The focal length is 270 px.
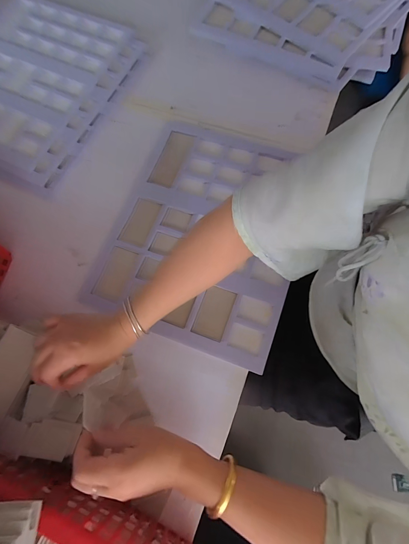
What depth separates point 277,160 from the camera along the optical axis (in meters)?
0.54

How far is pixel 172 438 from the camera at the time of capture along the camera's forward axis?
1.036 feet

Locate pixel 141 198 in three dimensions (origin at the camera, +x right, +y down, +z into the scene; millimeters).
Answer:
(-128, -150, 543)

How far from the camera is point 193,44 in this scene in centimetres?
61.4

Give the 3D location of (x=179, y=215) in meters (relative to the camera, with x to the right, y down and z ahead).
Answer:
(-0.049, -0.111, 0.519)

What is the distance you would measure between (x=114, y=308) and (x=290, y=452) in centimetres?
105.5

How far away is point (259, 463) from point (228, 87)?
51.22 inches

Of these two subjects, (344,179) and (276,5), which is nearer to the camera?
(344,179)

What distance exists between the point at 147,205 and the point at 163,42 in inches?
16.78

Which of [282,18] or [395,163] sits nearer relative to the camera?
[395,163]

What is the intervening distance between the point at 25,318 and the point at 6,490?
26.0 centimetres

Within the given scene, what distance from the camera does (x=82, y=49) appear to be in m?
0.62

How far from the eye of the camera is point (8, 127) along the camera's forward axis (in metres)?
0.57

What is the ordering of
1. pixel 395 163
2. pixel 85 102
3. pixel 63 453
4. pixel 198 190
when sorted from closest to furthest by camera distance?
pixel 395 163
pixel 63 453
pixel 198 190
pixel 85 102

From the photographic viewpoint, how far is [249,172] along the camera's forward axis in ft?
1.77

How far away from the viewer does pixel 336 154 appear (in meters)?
0.21

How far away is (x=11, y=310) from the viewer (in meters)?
0.46

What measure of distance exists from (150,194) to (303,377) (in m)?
0.46

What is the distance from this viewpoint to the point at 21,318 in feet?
1.51

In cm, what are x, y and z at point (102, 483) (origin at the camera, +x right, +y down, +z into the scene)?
(-10.0, 20.9, 26.2)

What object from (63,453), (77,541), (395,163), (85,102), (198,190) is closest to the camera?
(395,163)

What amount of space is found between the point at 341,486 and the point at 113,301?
42.7 centimetres

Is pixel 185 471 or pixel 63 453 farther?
pixel 63 453
